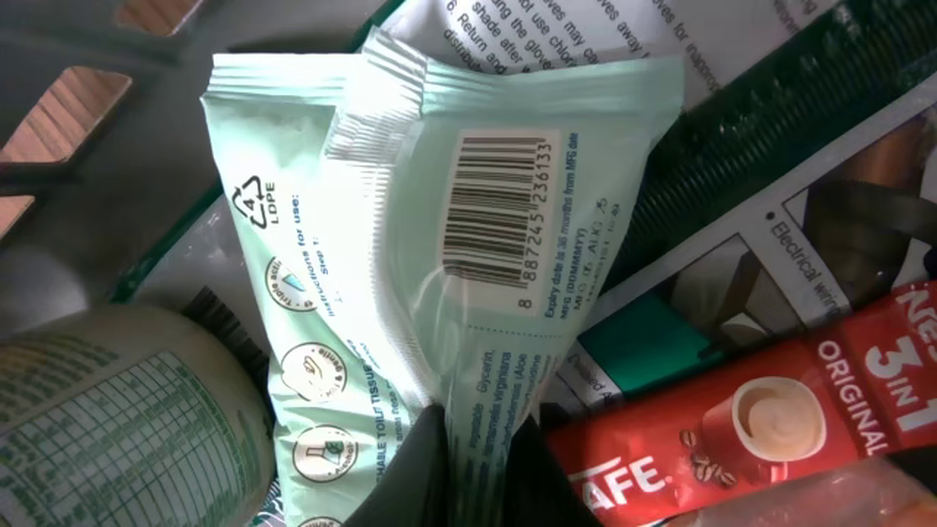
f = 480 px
If the picture were mirrored vertically, on which side of the red coffee sachet at [822, 403] would the pale green wipes pack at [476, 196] show up, left or right? Left
Looking at this photo, which side of the barcode holds the red coffee sachet at [822, 403], left or right? Right
After turning the picture upside down, would the red coffee sachet at [822, 403] end up nearer the top edge than the pale green wipes pack? Yes
